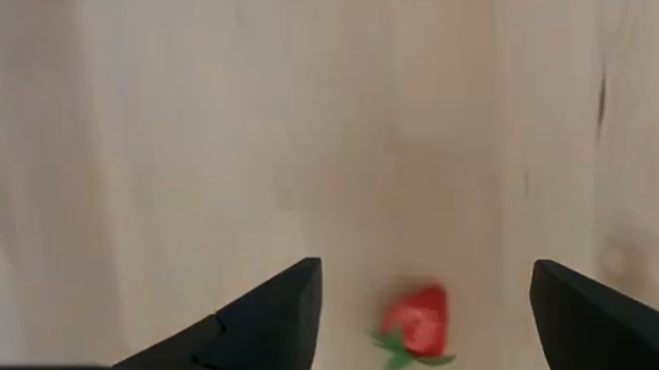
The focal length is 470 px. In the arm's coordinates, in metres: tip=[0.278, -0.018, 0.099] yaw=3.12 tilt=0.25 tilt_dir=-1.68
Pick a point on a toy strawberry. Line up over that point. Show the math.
Toy strawberry: pixel (414, 323)
Going straight down, the gripper lands at: (405, 218)
Error right in the image: about 0.002 m
Error up in the image: about -0.042 m
Image right, in the arm's axes = (cos(yaw), sin(yaw)) = (cos(3.12), sin(3.12)) = (-1.000, 0.022)
Image up, in the arm's axes = (-sin(yaw), cos(yaw)) = (-0.022, -1.000)
Move = error right * image right + error up * image up = 0.002 * (-1.000, 0.022) + (-0.042) * (-0.022, -1.000) = (-0.001, 0.042) m
New position = tip + move = (0.278, -0.018) + (-0.001, 0.042) = (0.277, 0.024) m
Length of the move = sqrt((-0.001)^2 + 0.042^2) = 0.042 m
Already lined up (within 0.02 m)? 0.042 >= 0.02, so no
